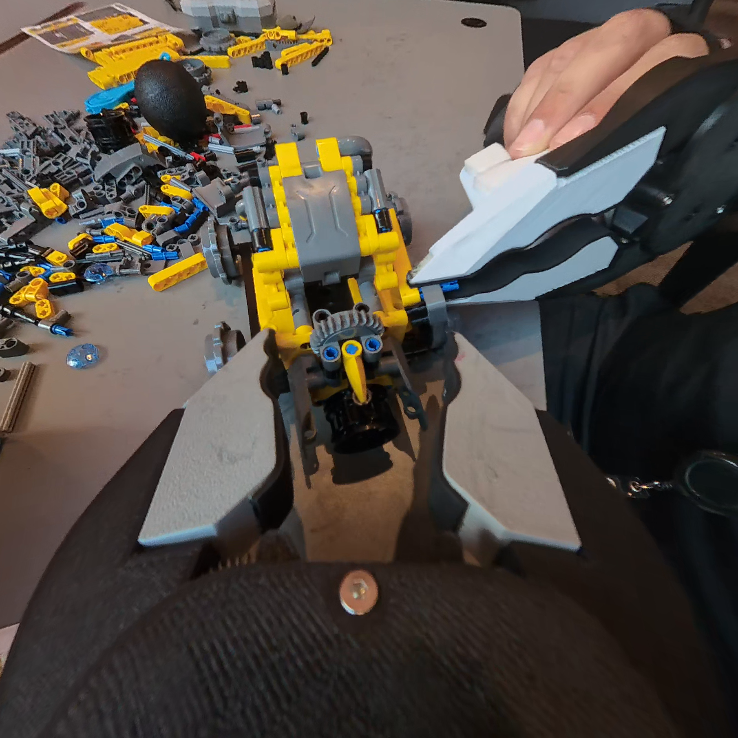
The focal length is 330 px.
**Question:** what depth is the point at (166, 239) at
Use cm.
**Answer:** Approx. 22.3 cm

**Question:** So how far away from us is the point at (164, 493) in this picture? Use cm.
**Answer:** Approx. 6.8 cm

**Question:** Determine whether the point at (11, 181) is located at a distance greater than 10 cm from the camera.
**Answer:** Yes

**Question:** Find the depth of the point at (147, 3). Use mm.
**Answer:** Approx. 435 mm

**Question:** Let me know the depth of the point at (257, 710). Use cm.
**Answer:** Approx. 4.0 cm

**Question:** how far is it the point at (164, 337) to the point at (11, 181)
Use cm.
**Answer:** Approx. 19.9 cm

